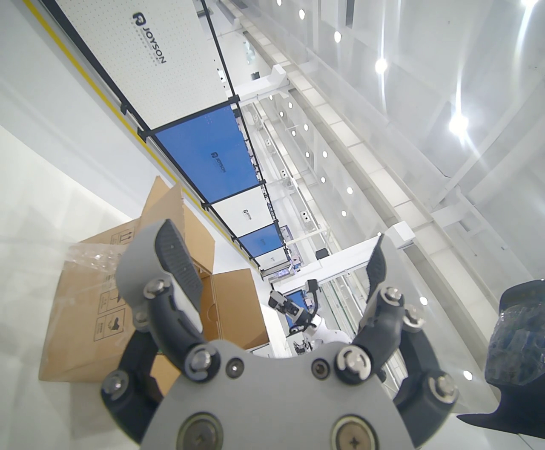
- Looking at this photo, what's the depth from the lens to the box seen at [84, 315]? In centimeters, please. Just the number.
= 27.9
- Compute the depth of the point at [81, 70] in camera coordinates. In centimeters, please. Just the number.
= 154.7
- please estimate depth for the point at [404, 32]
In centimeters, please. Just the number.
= 424.2
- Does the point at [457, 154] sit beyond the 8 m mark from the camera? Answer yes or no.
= No.
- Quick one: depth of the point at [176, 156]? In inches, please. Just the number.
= 102.7
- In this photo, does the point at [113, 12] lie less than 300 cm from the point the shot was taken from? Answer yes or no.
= Yes.
